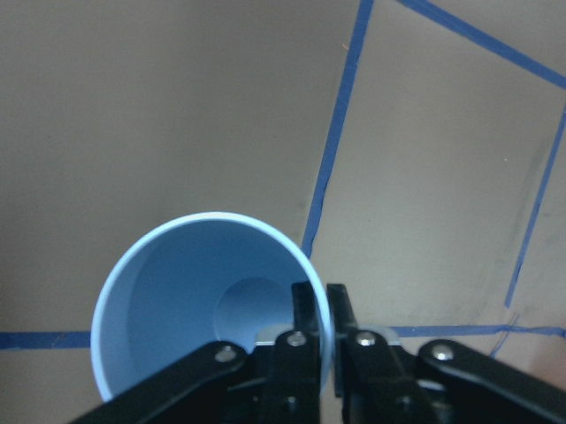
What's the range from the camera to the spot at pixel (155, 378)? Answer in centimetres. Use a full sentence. Relative to the camera, the spot at pixel (155, 378) sits at a depth of 9.8 centimetres.
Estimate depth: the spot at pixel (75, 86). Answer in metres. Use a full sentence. The spot at pixel (75, 86) has a depth from the camera of 0.198 metres.
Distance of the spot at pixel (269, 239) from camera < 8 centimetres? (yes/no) No
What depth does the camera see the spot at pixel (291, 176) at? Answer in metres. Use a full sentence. From the viewpoint of this photo, the spot at pixel (291, 176) is 0.263 metres away.
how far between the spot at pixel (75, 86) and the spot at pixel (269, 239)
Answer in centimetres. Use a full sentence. The spot at pixel (75, 86) and the spot at pixel (269, 239) sit about 12.4 centimetres from each other.
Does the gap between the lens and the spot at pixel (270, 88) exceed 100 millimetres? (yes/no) Yes
